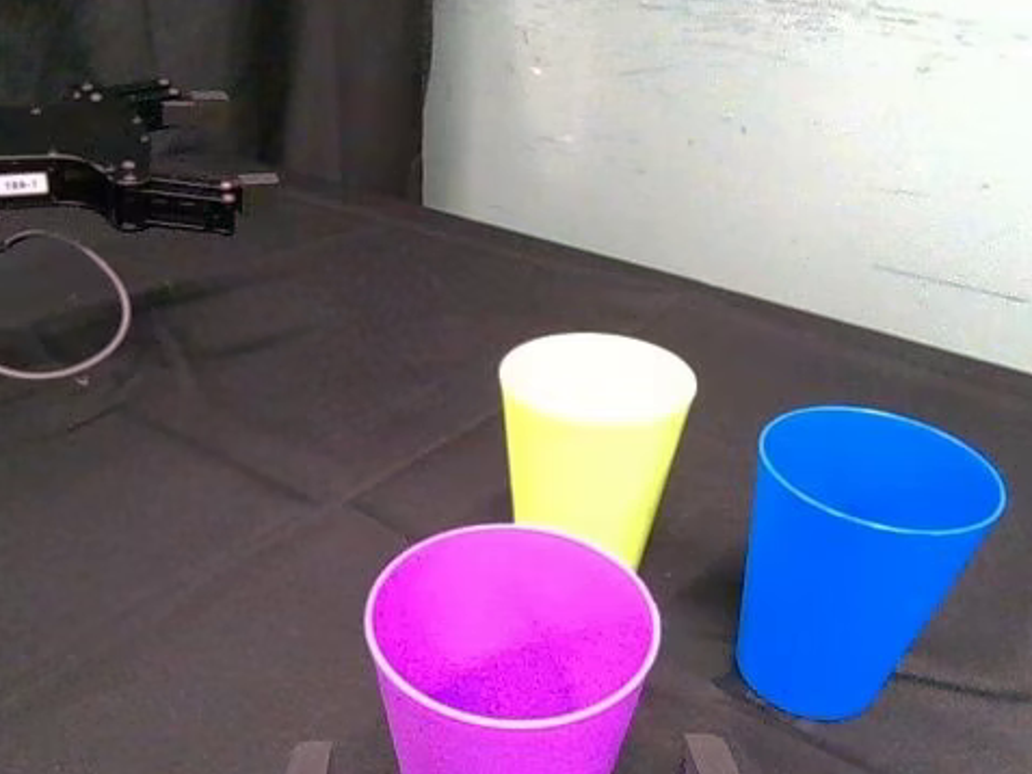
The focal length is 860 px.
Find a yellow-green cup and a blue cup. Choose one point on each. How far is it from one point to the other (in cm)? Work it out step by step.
Yellow-green cup: at (591, 422), depth ≈ 25.2 cm
Blue cup: at (875, 465), depth ≈ 26.2 cm
Offset across the image ≈ 9.0 cm
Depth offset = 26.2 - 25.2 = 1.0 cm
Distance = √(offset across the image² + depth offset²) = √(9.0² + 1.0²) = 9.1 cm
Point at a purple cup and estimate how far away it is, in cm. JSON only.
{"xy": [516, 634], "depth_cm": 22.6}
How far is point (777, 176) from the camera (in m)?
0.765
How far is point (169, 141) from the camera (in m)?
0.861
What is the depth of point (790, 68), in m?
0.722
